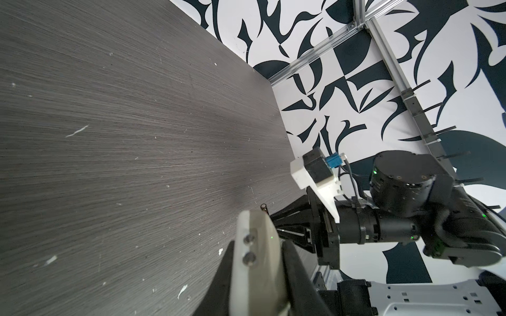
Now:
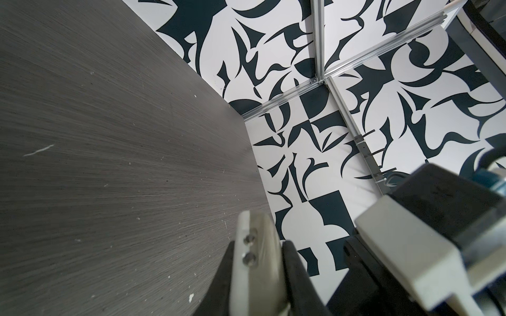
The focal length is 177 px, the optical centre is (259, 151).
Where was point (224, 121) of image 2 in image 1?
[248, 88]
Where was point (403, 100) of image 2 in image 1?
[478, 34]
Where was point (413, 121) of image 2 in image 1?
[492, 62]
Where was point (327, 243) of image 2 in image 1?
hidden
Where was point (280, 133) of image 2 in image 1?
[310, 95]
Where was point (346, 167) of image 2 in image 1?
[389, 128]
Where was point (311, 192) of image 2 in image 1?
[344, 157]
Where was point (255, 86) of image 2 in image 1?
[281, 44]
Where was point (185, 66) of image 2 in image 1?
[204, 33]
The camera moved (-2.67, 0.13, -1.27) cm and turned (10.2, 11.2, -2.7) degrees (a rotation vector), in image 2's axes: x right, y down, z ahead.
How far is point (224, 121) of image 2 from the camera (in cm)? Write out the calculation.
In image 1: (248, 88)
Lens distortion: small
With the camera's turn undone = (248, 88) rotated by (-10.2, -11.2, 2.7) degrees = (216, 119)
Shift in x = 216 - 224 = -8 px, too small to triangulate
Depth by eye: about 63.2 cm
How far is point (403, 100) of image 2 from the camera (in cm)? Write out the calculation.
In image 1: (478, 34)
Lens distortion: small, but non-square pixels can throw off triangulation
Depth by eye: about 73.0 cm
